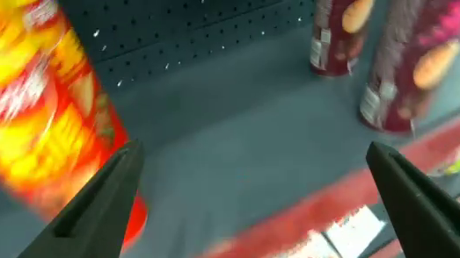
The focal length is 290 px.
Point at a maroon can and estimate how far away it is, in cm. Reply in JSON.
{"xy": [340, 14], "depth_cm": 32.1}
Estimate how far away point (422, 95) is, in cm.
27.1
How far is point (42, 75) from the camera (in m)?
0.15
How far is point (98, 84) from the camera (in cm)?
29.6
